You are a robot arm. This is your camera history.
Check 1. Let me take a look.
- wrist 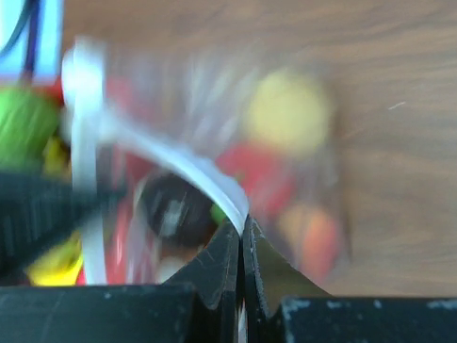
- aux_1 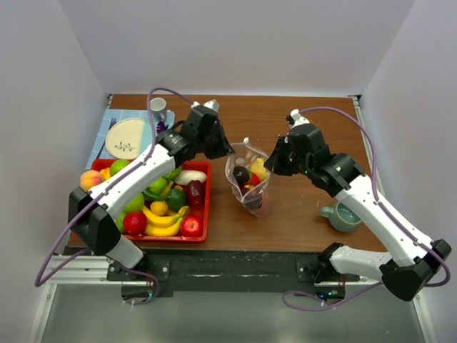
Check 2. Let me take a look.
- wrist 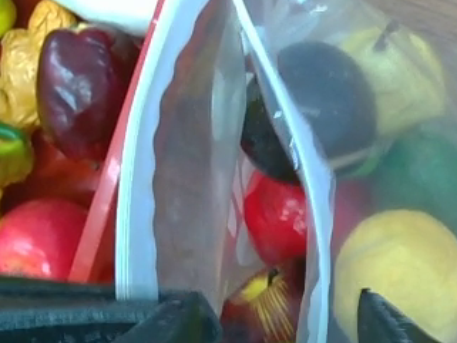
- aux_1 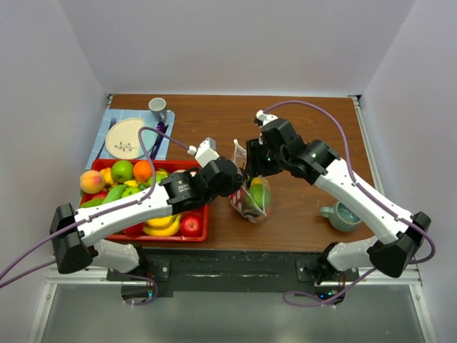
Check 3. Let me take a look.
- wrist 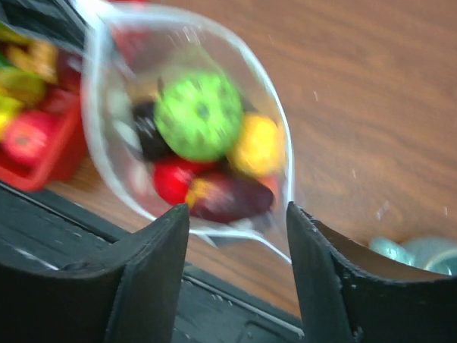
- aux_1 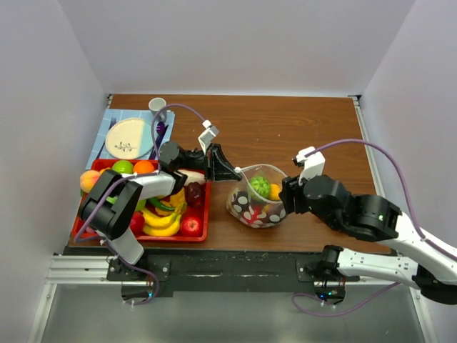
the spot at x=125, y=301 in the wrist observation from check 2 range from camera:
6 inches
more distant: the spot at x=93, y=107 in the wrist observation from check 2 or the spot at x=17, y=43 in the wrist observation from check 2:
The spot at x=17, y=43 in the wrist observation from check 2
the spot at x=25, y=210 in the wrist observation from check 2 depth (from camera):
15 inches
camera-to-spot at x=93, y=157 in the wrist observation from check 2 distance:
14 inches
